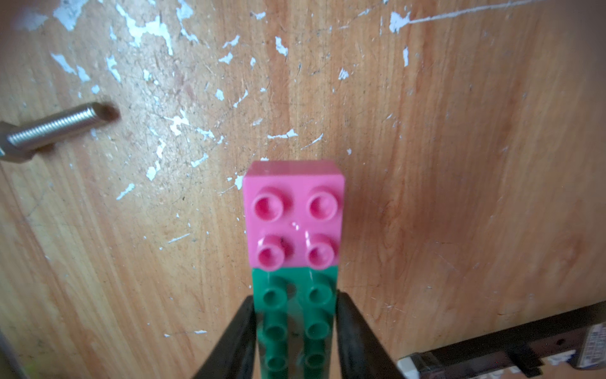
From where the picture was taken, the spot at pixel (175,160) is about 158 millimeters away.
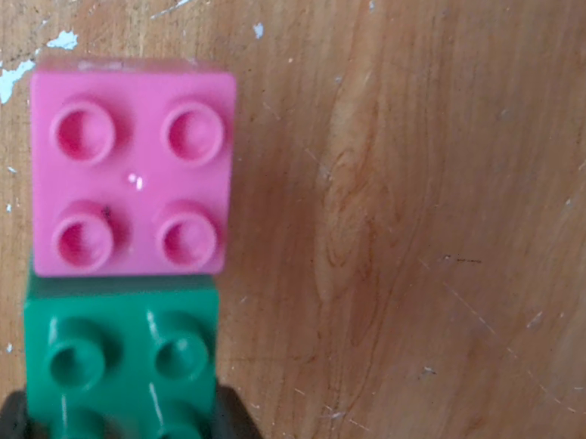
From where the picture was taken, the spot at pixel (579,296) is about 279 millimeters away.
